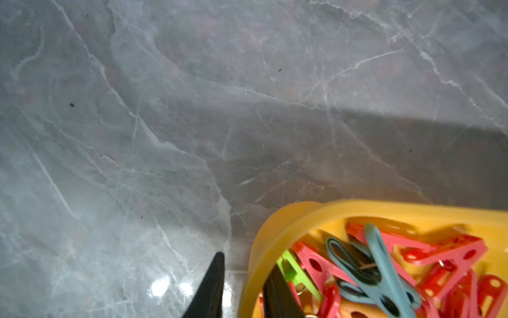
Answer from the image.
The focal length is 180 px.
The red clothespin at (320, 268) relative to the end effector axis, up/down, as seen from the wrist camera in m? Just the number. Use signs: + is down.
0.019
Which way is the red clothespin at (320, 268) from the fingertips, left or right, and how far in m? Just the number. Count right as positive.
0.046
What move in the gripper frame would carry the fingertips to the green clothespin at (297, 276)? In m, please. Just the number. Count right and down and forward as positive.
(0.032, 0.023, 0.006)
